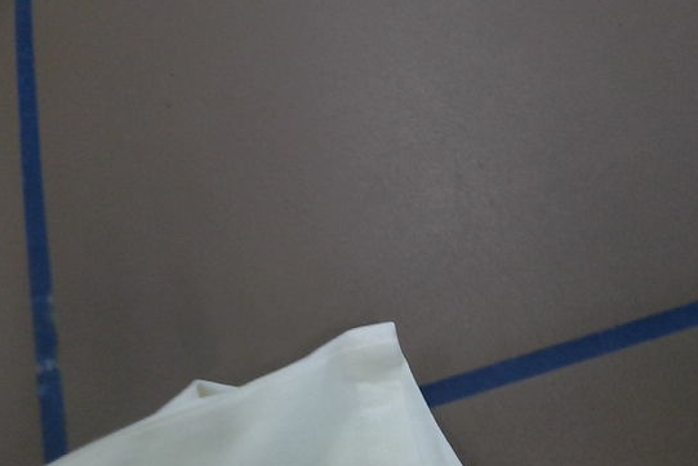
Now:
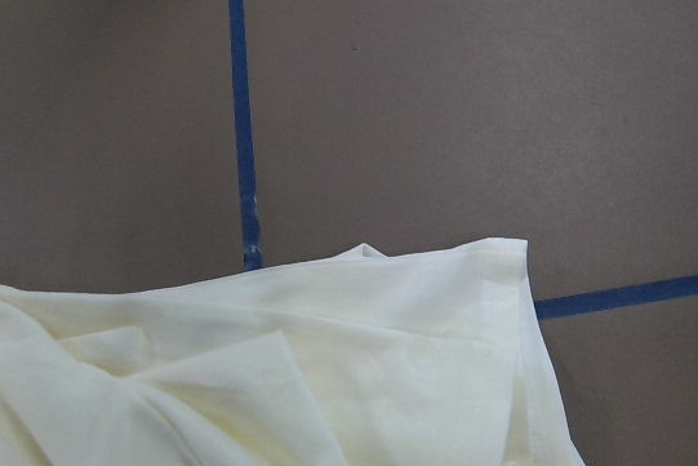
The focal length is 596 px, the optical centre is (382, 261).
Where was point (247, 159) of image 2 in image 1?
[40, 249]
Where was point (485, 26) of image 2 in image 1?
[322, 68]
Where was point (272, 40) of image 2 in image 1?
[72, 101]
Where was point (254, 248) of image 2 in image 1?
[51, 364]
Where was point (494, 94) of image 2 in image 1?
[338, 145]
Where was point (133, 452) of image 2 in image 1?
out of view
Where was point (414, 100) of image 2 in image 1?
[245, 158]
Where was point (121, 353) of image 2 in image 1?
out of view
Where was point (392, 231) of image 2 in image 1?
[226, 322]
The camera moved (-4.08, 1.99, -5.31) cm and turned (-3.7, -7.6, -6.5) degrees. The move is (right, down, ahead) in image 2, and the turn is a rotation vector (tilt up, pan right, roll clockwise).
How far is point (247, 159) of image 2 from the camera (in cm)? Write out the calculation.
Same point in image 1: (40, 249)
Lens distortion: small
Corrected for the turn = (40, 249) rotated by (3.7, 7.6, 6.5) degrees = (142, 180)
Disparity in x = 142 - 247 = -105 px
Pixels from centre = 142 - 382 = -240 px
Depth = (focal length · move right - pixels from centre · move ahead) / disparity = (596 · (-4.08) - (-240) · (-5.31)) / (-105) = (-2431.68 - 1274.4) / (-105) = -3706.08 / (-105) = 35.3 cm
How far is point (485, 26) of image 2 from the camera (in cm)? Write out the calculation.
Same point in image 1: (322, 68)
Lens distortion: small
Corrected for the turn = (322, 68) rotated by (3.7, 7.6, 6.5) degrees = (426, 24)
Disparity in x = 426 - 485 = -59 px
Pixels from centre = 426 - 382 = 44 px
Depth = (focal length · move right - pixels from centre · move ahead) / disparity = (596 · (-4.08) - 44 · (-5.31)) / (-59) = (-2431.68 - (-233.64)) / (-59) = -2198.04 / (-59) = 37.3 cm
